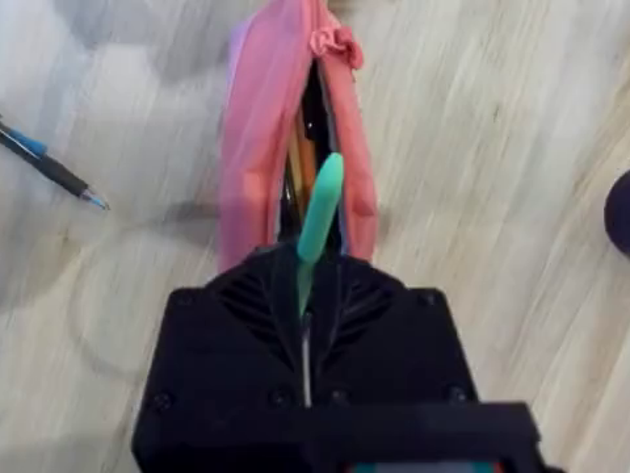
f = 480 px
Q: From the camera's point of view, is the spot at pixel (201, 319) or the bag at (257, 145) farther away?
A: The bag at (257, 145).
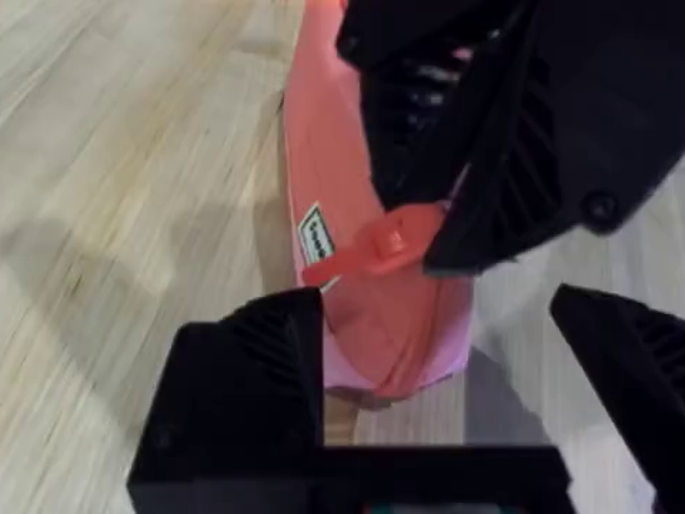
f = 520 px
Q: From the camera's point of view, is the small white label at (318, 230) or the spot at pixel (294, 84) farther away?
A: The spot at pixel (294, 84).
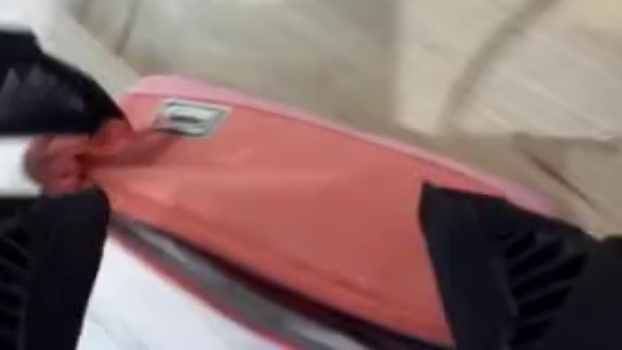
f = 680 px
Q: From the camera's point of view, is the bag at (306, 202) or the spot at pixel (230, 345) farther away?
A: The spot at pixel (230, 345).
